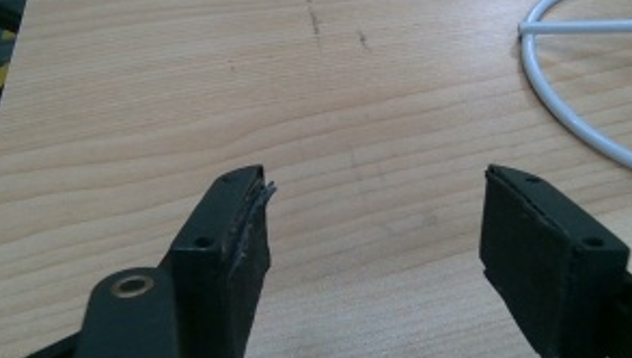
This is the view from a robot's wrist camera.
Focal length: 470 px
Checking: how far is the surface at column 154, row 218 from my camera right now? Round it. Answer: 17cm
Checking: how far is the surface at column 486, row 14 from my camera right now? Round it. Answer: 23cm
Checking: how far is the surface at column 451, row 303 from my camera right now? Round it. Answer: 15cm
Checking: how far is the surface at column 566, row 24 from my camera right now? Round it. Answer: 21cm
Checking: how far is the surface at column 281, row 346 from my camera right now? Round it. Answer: 14cm
